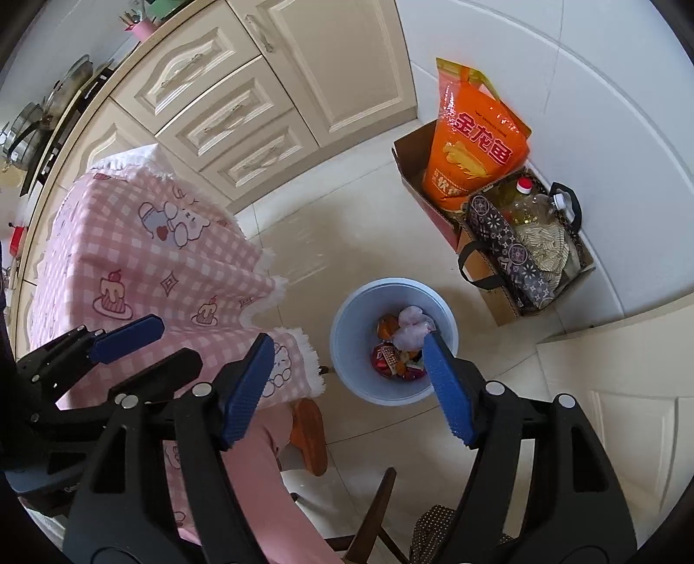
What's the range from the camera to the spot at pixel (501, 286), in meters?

In this image, the depth of the spot at pixel (501, 286) is roughly 0.436 m.

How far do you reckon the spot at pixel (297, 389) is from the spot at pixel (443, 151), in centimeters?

The real-world distance between the spot at pixel (297, 389) and the spot at pixel (443, 151) is approximately 61.8 cm.

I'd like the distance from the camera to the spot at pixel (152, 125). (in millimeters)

The estimated depth of the spot at pixel (152, 125) from the camera is 553 mm.

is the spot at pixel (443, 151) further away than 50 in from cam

No.

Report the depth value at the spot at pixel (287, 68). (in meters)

From where the picture was taken, the spot at pixel (287, 68) is about 0.603 m away.

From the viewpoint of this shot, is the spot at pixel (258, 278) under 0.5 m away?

Yes.

